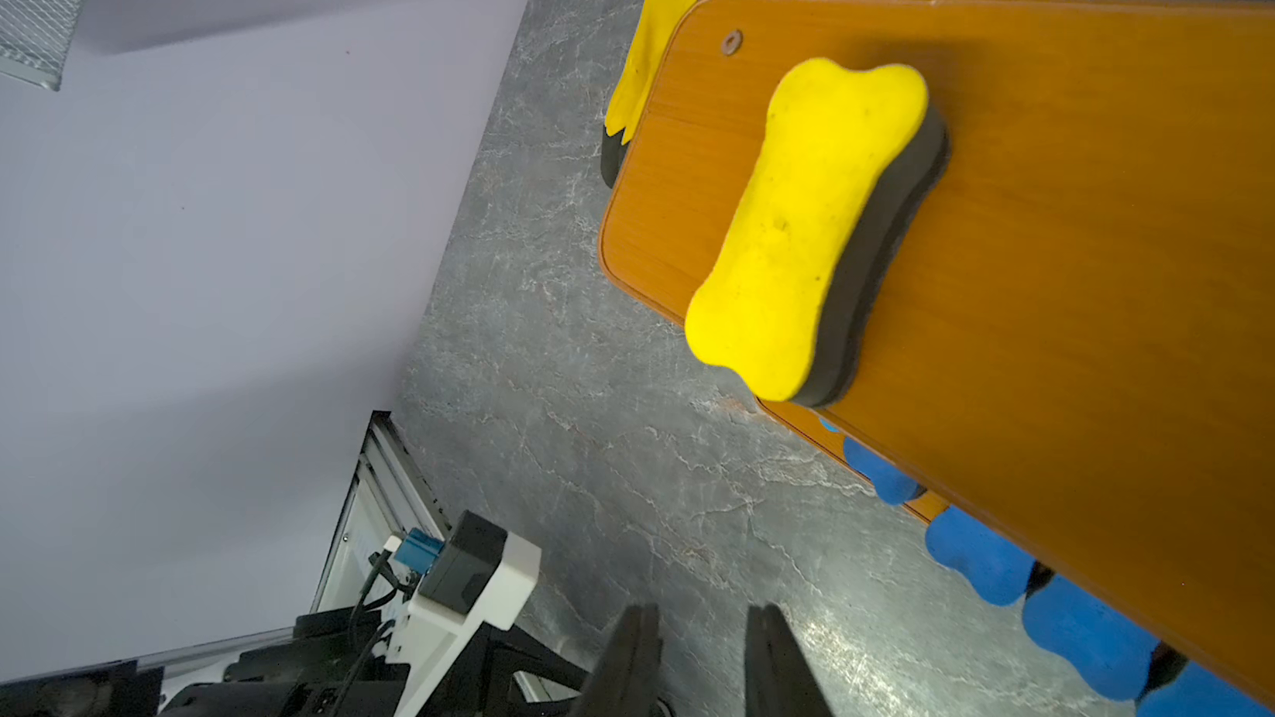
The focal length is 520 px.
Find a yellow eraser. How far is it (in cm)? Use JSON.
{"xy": [854, 151], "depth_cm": 10.9}
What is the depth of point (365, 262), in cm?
56.4
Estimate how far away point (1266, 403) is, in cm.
8.2
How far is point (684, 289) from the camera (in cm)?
16.2
